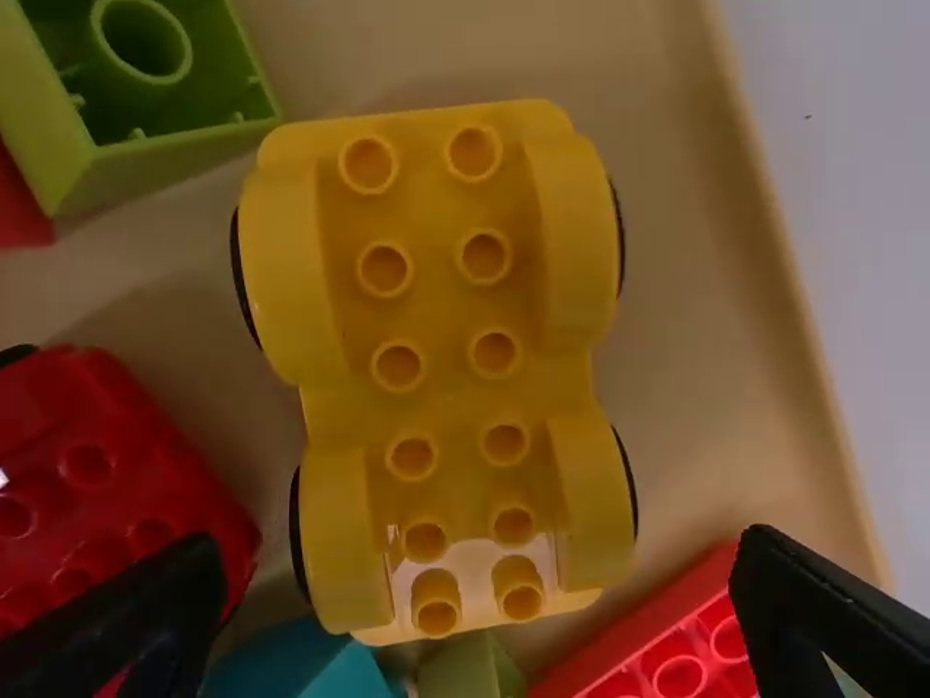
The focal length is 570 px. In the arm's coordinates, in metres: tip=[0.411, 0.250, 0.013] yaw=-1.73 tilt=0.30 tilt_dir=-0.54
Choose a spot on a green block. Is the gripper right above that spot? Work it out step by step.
Green block: at (147, 101)
Going straight down, the gripper lands at: (477, 548)
Gap right in the image ≈ -0.049 m
Gap up in the image ≈ 0.073 m
Image right, in the arm's axes = (cos(yaw), sin(yaw)) = (cos(-1.73), sin(-1.73)) = (-0.159, -0.987)
Image up, in the arm's axes = (-sin(yaw), cos(yaw)) = (0.987, -0.159)
Move = gap right × image right + gap up × image up = -0.049 × (-0.159, -0.987) + 0.073 × (0.987, -0.159) = (0.080, 0.037) m
Target = tip + move = (0.411, 0.250) + (0.080, 0.037) = (0.491, 0.287) m
Length of the move = √(0.080² + 0.037²) = 0.088 m
Lined up (within 0.02 m)? 0.088 ≥ 0.02, so no
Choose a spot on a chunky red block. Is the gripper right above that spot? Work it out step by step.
Chunky red block: at (111, 496)
Going straight down, the gripper lands at: (477, 548)
Gap right in the image ≈ -0.065 m
Gap up in the image ≈ 0.008 m
Image right, in the arm's axes = (cos(yaw), sin(yaw)) = (cos(-1.73), sin(-1.73)) = (-0.159, -0.987)
Image up, in the arm's axes = (-sin(yaw), cos(yaw)) = (0.987, -0.159)
Move = gap right × image right + gap up × image up = -0.065 × (-0.159, -0.987) + 0.008 × (0.987, -0.159) = (0.018, 0.063) m
Target = tip + move = (0.411, 0.250) + (0.018, 0.063) = (0.429, 0.313) m
Length of the move = √(0.018² + 0.063²) = 0.066 m
Lined up (within 0.02 m)? 0.066 ≥ 0.02, so no
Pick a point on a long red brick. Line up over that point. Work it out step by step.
Long red brick: at (661, 647)
Going straight down, the gripper lands at: (477, 548)
Gap right in the image ≈ 0.045 m
Gap up in the image ≈ -0.038 m
Image right, in the arm's axes = (cos(yaw), sin(yaw)) = (cos(-1.73), sin(-1.73)) = (-0.159, -0.987)
Image up, in the arm's axes = (-sin(yaw), cos(yaw)) = (0.987, -0.159)
Move = gap right × image right + gap up × image up = 0.045 × (-0.159, -0.987) + (-0.038) × (0.987, -0.159) = (-0.045, -0.038) m
Target = tip + move = (0.411, 0.250) + (-0.045, -0.038) = (0.366, 0.212) m
Length of the move = √((-0.045)² + (-0.038)²) = 0.059 m
Lined up before the move (within 0.02 m)? 0.059 ≥ 0.02, so no
